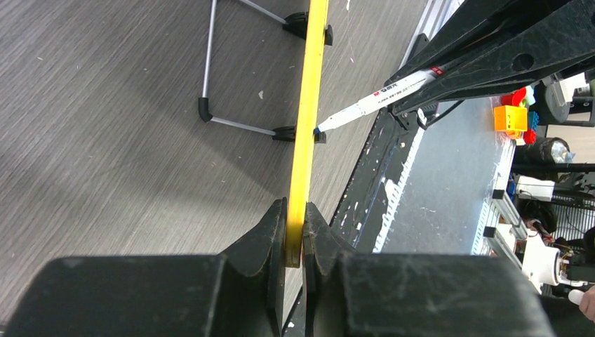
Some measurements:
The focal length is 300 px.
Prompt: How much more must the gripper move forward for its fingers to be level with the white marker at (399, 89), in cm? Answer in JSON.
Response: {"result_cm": 7.0}

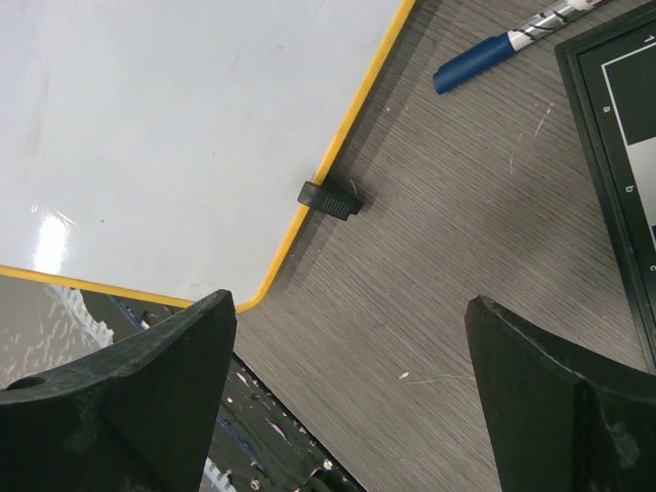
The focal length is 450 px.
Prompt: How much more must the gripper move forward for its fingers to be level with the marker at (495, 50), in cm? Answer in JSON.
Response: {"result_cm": 13.1}

